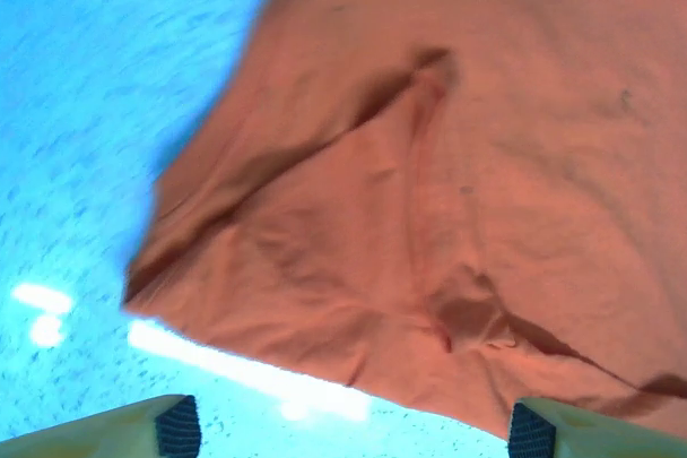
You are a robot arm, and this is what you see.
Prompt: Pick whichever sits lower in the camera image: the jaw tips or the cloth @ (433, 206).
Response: the jaw tips

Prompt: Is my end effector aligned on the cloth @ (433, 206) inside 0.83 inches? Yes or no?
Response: no

